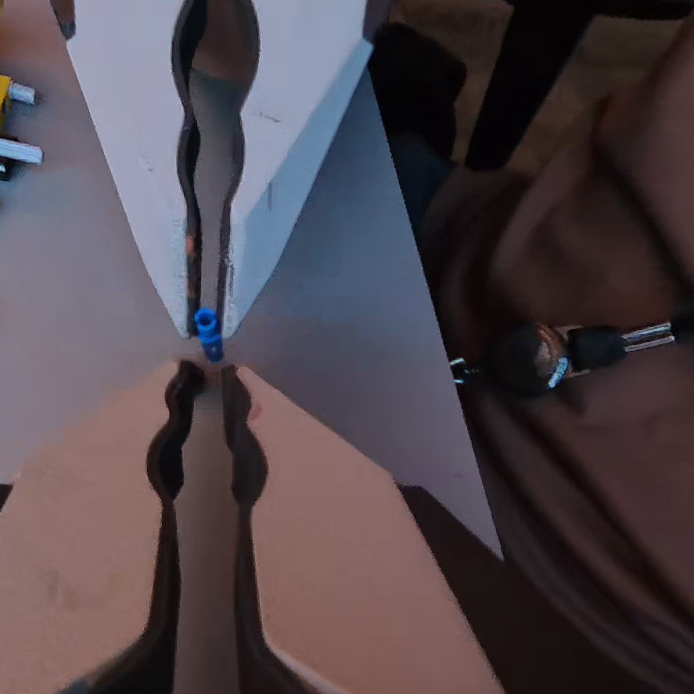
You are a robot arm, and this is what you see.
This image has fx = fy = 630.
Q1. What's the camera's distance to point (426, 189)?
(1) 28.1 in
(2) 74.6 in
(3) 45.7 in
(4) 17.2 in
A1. (4)

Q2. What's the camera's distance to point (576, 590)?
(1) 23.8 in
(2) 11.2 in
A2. (2)

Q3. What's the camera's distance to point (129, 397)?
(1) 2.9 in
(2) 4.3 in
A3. (2)

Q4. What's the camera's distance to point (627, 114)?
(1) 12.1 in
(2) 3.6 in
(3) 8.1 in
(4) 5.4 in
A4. (1)

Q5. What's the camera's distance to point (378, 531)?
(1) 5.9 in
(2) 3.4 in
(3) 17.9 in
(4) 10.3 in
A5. (2)

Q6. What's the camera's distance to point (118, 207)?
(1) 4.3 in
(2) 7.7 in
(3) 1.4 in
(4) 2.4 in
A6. (2)

